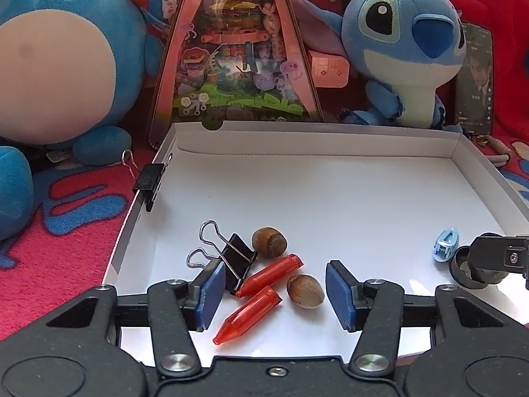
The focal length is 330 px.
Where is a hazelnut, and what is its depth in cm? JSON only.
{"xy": [305, 291], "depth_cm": 17.4}
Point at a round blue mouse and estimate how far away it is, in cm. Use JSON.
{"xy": [45, 72], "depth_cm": 21.3}
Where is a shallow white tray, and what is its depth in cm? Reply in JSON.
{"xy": [492, 182], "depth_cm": 26.2}
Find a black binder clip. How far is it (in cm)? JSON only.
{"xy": [149, 182], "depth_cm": 21.3}
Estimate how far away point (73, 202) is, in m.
0.241
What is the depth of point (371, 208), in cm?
25.7
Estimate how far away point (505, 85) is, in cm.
39.7
